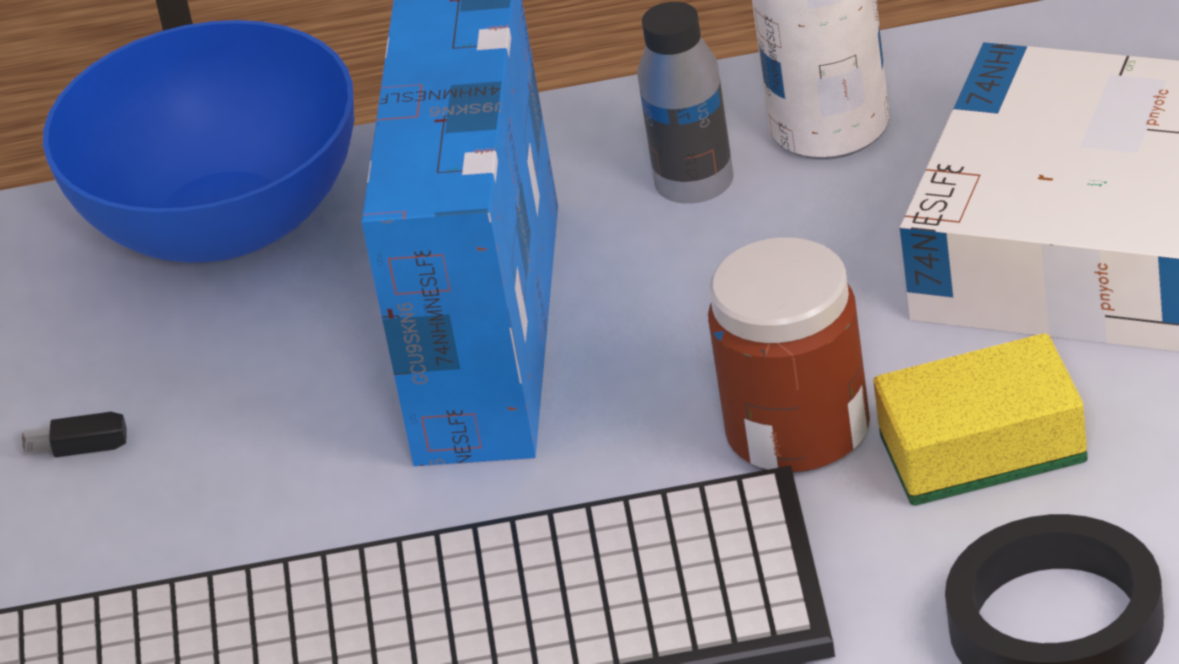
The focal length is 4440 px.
How far into the scene is the plug at (77, 435), counting from the camera? A rough figure will do. Say it as you would aloud.
Two hundred thirty centimetres
How far back from the lens is the jar at (787, 355)? A rough figure will do. Say it as you would aloud.
Two hundred seventeen centimetres
What's the depth of point (1005, 93) in this frame? A rough figure will do. Say it as you would aloud.
Two hundred thirty-four centimetres
